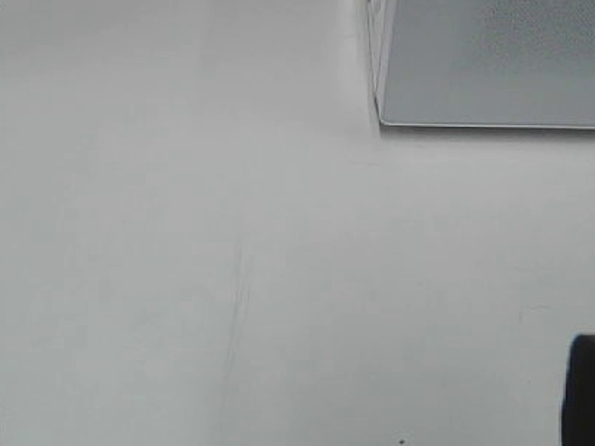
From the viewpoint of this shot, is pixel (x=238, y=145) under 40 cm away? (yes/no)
no
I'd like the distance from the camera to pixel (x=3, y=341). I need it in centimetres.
Around 42.6 cm.
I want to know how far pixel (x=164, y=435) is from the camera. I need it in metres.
Roughly 0.387 m from the viewpoint.
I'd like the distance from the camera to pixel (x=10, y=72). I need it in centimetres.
I'd estimate 60.3 cm.
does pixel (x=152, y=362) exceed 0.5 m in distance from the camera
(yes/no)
no
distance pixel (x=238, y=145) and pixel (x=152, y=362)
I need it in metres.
The distance is about 0.193 m.
